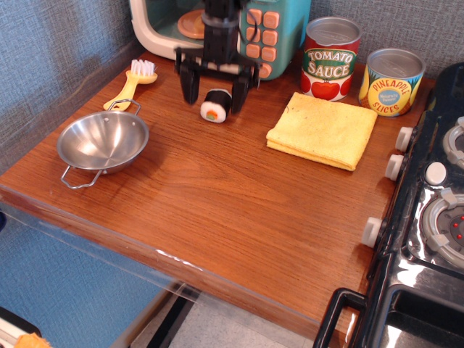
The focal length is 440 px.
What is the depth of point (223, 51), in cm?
47.8
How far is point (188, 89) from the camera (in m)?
0.517
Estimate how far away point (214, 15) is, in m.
0.455
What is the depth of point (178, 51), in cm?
49.8
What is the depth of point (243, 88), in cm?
49.6
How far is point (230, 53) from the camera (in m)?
0.493
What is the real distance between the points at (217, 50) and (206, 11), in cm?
4.2
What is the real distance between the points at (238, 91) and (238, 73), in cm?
2.2
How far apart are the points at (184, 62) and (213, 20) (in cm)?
6.9
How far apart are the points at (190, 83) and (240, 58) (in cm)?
6.5
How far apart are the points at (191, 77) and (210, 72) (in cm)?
2.3
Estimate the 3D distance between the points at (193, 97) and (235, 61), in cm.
7.6
